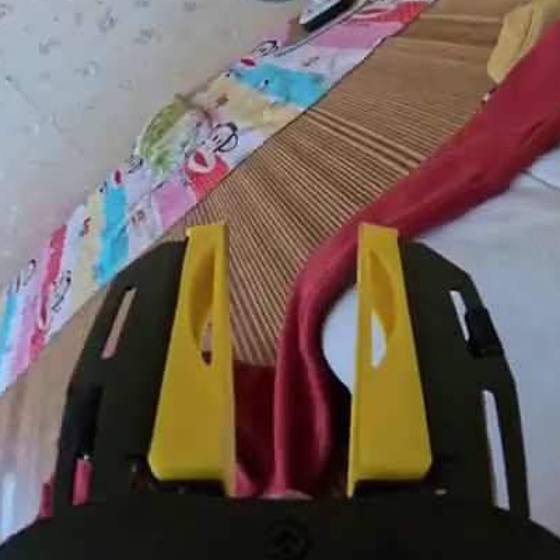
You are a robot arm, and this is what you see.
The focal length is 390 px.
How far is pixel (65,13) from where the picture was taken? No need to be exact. 4 feet
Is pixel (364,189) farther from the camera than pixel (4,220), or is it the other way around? Pixel (4,220)
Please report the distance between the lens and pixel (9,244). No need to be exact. 5 feet
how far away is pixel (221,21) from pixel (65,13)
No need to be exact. 2 feet
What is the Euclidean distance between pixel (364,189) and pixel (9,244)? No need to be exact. 6 feet
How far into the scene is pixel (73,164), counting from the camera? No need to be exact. 5 feet
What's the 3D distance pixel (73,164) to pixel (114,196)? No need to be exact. 1 foot
